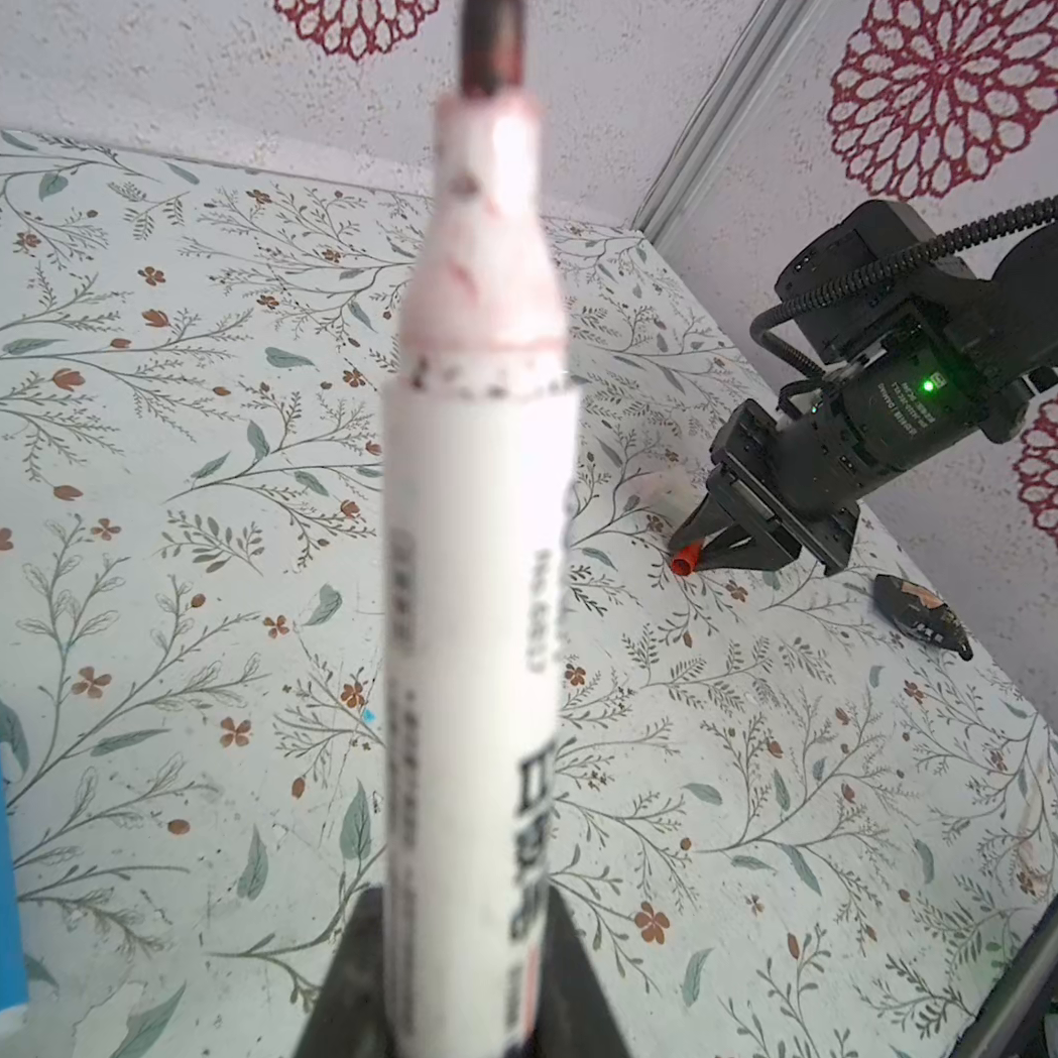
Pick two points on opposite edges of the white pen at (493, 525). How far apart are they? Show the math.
Actual size ≈ 1.5 cm
Opposite edges: (386, 524), (566, 527)
Apparent size = √((566 − 386)² + (527 − 524)²) = 180 px
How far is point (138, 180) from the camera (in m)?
0.496
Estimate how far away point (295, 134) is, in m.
0.608
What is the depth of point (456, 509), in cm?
5.3
